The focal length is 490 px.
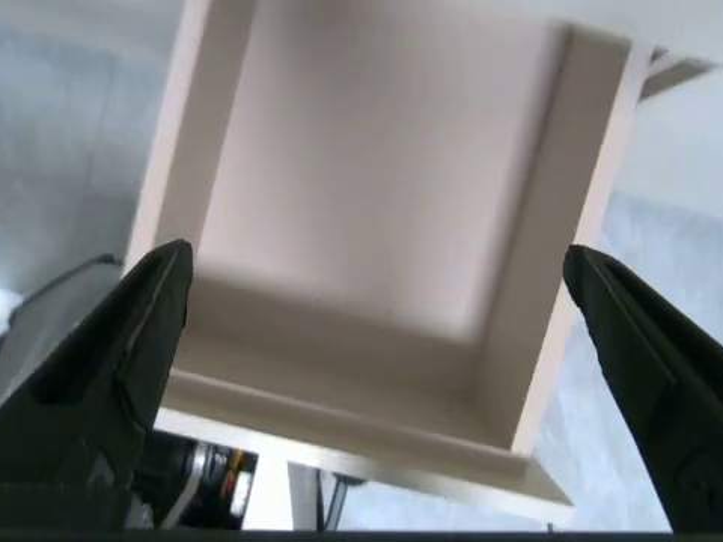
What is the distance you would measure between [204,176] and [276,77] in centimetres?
12.2

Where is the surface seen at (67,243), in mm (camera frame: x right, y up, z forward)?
(-505, 48, 825)

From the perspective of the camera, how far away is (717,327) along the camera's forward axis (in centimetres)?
87.2

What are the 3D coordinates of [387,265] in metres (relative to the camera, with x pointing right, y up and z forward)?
(0.027, 0.006, 0.510)

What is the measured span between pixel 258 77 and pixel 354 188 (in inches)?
5.63

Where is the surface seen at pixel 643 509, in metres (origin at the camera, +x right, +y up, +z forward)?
(0.524, -0.444, 0.925)

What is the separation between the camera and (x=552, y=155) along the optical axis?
44.9 centimetres

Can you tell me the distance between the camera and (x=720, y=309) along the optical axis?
2.834 ft

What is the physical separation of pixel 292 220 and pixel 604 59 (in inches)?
12.01

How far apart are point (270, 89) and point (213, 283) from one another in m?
0.20

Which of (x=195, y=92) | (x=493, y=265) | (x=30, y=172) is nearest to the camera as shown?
(x=195, y=92)

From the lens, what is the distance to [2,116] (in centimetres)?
79.5

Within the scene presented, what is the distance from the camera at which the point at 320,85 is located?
48.0 centimetres

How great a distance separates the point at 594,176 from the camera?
14.56 inches

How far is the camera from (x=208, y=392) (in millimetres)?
403

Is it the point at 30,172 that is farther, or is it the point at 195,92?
the point at 30,172

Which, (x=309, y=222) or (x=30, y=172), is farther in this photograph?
(x=30, y=172)

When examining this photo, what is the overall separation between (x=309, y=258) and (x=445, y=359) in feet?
0.58

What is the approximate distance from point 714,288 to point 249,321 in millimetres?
806

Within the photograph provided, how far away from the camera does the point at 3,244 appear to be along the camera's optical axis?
830mm

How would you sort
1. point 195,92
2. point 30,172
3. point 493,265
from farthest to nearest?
point 30,172 > point 493,265 > point 195,92

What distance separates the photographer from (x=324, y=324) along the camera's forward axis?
20.30 inches
